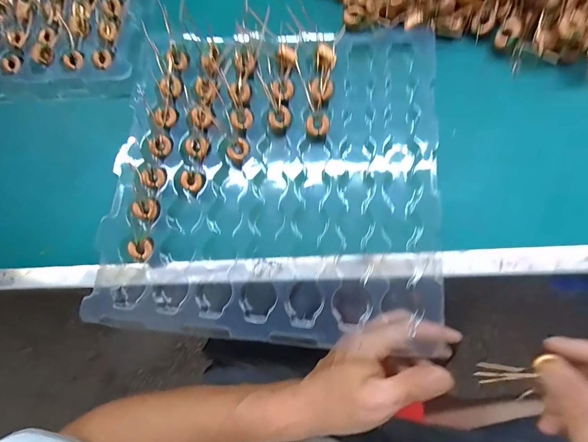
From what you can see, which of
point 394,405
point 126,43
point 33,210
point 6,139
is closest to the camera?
point 394,405

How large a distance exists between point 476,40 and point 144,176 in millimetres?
339

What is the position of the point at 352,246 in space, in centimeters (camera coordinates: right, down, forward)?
(5.0, 2.2, 26.9)

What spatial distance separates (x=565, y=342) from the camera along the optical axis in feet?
0.685

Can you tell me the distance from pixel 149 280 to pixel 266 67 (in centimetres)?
22.5

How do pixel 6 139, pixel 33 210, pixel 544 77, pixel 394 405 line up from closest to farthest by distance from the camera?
1. pixel 394 405
2. pixel 544 77
3. pixel 6 139
4. pixel 33 210

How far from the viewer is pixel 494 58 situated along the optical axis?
0.296 metres

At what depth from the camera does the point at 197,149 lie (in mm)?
290

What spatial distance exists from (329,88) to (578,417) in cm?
30.0

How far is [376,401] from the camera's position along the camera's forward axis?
0.795 feet

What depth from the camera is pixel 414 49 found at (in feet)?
0.955

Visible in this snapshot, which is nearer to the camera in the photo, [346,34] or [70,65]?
[346,34]

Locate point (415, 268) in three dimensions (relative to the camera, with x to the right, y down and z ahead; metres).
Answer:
(0.099, 0.039, 0.254)

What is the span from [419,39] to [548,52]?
0.114 meters

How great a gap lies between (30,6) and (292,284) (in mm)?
435

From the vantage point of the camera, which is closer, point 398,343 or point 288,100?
point 398,343

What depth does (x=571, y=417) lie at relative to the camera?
0.193 meters

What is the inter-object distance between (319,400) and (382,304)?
0.096 m

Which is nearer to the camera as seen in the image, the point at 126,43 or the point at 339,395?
the point at 339,395

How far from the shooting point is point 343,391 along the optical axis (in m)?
0.252

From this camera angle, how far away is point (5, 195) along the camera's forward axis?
0.517 m

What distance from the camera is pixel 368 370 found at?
253 millimetres

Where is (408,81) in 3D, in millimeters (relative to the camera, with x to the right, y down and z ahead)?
(110, -133, 296)
